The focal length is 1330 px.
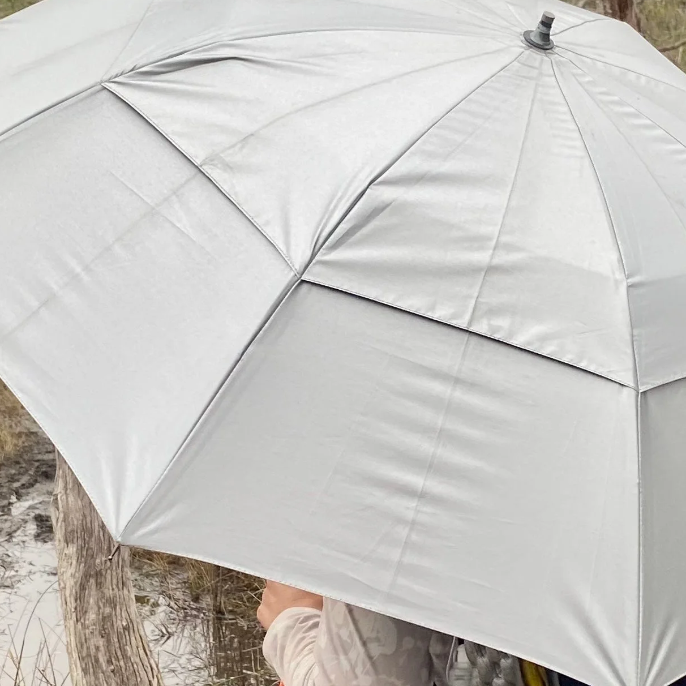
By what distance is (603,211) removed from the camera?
4.02 ft

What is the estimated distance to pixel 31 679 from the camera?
14.7 feet

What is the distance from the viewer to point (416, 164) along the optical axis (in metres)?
1.23

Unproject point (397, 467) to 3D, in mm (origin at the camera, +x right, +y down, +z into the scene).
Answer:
(47, 109, 1139)

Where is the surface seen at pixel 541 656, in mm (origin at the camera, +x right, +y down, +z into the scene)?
(158, 250, 1033)

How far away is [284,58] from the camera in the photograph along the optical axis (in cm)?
141

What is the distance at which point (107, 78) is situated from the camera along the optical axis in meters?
1.43

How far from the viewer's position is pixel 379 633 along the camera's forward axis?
119cm

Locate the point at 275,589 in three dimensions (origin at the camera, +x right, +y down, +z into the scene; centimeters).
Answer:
(-7, 26, 137)

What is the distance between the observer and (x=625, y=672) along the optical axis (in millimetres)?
1007

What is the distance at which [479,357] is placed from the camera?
3.81ft

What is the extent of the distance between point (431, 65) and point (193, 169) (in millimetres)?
258

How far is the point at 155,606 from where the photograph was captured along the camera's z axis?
5.71m
